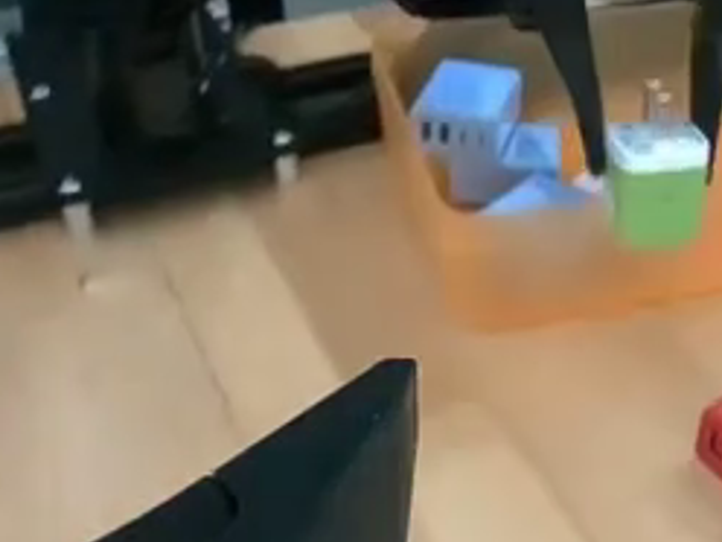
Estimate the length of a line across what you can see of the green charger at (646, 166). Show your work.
Real span ≈ 3.6 cm
Edge pixels: (609, 166), (708, 166)
Span in the image = 708 − 609 = 99 px
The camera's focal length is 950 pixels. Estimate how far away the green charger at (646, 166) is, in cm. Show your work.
Depth = focal length × real span / span in the image = 950 × 3.6 / 99 = 34.5 cm
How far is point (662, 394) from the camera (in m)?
0.390
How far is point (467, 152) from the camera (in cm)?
47.0
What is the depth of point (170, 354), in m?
0.398
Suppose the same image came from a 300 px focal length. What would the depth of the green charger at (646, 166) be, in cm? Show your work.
Depth = focal length × real span / span in the image = 300 × 3.6 / 99 = 10.9 cm
